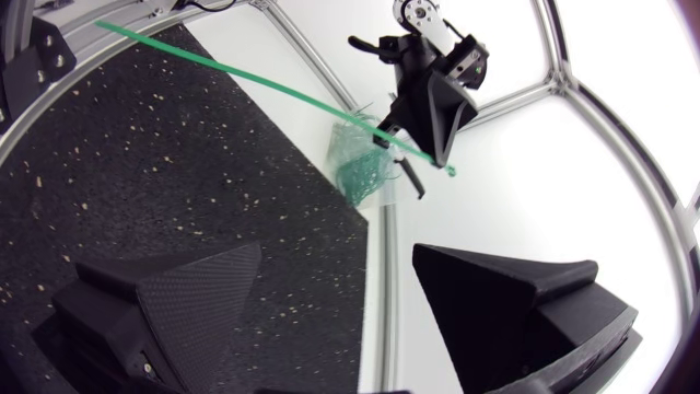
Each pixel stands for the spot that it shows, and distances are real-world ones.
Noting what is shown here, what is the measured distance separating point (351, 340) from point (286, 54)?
0.68 m

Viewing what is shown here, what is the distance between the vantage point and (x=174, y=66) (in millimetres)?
268

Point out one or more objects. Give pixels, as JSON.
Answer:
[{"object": "tie", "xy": [266, 83]}]

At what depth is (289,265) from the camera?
34.2cm

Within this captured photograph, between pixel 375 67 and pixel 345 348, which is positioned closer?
pixel 345 348

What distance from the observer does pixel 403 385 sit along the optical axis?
39.9 centimetres

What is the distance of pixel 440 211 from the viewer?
654mm

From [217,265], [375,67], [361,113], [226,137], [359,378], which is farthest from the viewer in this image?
[375,67]

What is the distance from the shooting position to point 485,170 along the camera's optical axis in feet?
2.09

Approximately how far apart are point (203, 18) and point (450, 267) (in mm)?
541

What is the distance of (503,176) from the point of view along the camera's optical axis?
58.1 cm

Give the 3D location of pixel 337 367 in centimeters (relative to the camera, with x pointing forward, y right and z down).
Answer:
(32.9, -0.4, 30.0)

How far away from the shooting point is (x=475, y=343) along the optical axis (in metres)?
0.05

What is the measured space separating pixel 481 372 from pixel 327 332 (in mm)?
357

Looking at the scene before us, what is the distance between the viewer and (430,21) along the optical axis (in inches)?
8.44

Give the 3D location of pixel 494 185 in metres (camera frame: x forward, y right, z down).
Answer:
(0.587, 0.424, 0.002)

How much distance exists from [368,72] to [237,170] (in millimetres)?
566

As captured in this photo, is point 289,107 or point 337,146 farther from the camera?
point 337,146
